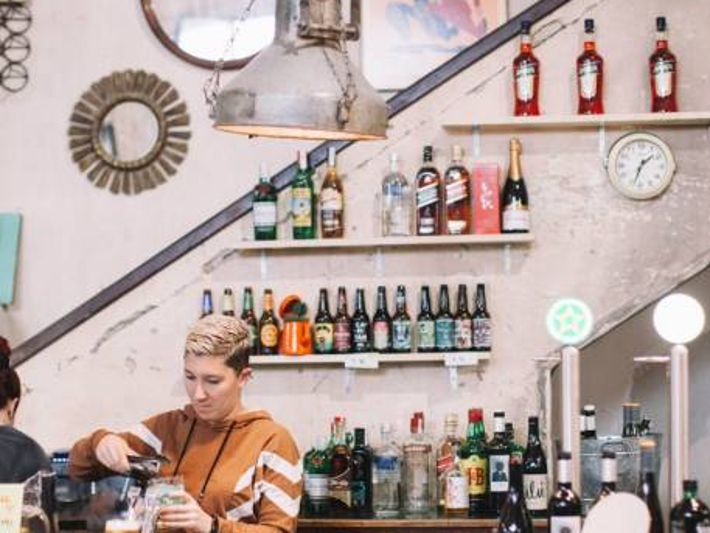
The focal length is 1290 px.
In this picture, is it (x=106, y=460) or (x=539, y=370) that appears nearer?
(x=106, y=460)

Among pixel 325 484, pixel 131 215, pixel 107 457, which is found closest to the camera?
pixel 107 457

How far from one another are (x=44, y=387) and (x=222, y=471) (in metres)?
2.21

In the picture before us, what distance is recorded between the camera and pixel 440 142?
17.6 ft

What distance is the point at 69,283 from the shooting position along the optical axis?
5992mm

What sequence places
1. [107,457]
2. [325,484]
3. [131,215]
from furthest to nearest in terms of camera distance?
[131,215] → [325,484] → [107,457]

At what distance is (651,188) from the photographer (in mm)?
5235

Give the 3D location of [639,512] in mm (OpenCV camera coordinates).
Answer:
(592, 511, 2672)

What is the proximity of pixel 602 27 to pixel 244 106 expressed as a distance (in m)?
2.62

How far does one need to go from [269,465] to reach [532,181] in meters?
2.17

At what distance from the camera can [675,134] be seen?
5.25 metres

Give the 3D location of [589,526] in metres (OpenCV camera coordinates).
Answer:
(0.50, 0.55, 2.71)

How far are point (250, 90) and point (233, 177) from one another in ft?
9.40

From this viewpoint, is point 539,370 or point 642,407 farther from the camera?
point 642,407

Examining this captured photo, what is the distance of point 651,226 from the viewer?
5.25 metres

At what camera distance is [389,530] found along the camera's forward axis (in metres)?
4.79

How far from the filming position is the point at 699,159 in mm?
5237

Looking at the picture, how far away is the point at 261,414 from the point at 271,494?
31 centimetres

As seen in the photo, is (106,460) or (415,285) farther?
(415,285)

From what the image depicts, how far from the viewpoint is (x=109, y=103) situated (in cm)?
608

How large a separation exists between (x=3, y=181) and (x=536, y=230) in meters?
2.52

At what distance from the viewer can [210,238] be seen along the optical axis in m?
5.48

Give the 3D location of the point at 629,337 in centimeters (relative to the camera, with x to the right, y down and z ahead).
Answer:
(141, 36, 659)
